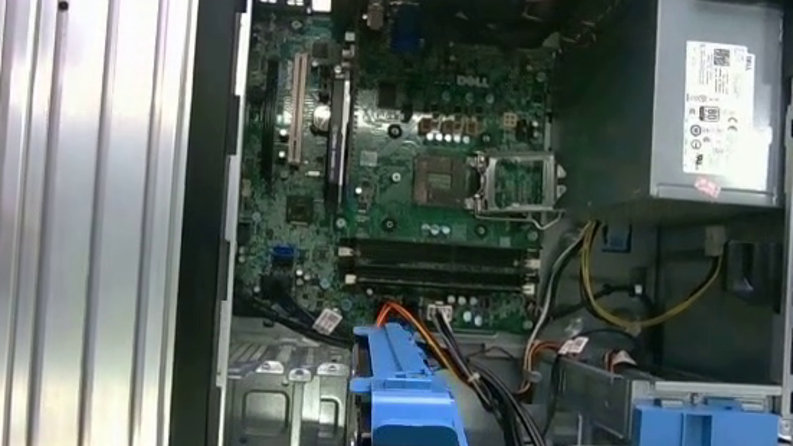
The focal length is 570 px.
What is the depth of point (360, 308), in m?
0.45
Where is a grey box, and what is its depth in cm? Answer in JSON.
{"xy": [622, 133], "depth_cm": 36.0}
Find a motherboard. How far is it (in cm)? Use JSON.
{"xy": [399, 164], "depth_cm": 45.9}
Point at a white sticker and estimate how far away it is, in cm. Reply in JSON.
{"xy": [718, 68], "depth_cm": 33.1}
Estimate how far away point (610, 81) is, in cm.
37.9
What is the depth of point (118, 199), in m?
0.46
